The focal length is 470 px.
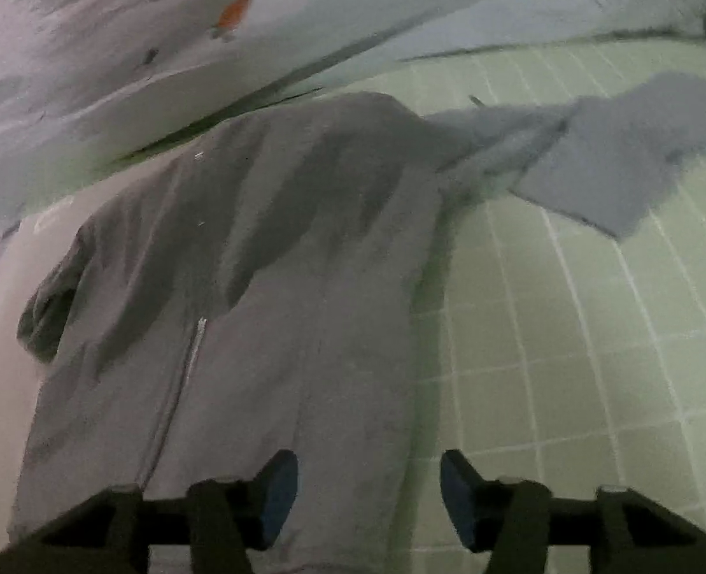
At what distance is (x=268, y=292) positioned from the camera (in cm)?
32.8

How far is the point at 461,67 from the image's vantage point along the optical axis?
51.1 cm

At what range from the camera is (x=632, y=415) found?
0.643 feet

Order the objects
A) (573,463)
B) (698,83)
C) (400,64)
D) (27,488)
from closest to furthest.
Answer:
(573,463) < (27,488) < (698,83) < (400,64)

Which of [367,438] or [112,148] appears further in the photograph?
[112,148]

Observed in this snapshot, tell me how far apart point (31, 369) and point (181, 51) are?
40.9 cm

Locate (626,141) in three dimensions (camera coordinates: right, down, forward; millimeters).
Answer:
(228, -129, 340)

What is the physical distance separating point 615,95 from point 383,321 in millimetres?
347

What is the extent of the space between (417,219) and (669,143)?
0.23 meters

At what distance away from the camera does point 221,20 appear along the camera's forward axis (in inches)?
19.31

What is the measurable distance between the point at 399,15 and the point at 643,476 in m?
0.54

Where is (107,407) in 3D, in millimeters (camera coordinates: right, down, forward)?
(-183, 84, 308)

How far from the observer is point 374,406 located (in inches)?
9.53

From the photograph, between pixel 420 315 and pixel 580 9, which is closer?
pixel 420 315

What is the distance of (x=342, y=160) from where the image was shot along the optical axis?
0.33 m

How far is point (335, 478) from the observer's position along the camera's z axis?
0.22 m

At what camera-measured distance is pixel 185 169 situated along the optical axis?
0.34 meters

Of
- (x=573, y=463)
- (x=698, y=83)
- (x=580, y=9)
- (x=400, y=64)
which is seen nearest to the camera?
(x=573, y=463)

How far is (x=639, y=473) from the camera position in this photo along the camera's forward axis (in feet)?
0.58

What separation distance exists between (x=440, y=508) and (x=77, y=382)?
30.0 cm

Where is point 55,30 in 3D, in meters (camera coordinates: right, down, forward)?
(-0.412, -0.367, 0.487)

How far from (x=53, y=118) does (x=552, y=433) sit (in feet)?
2.43

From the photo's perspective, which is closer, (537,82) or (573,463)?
(573,463)
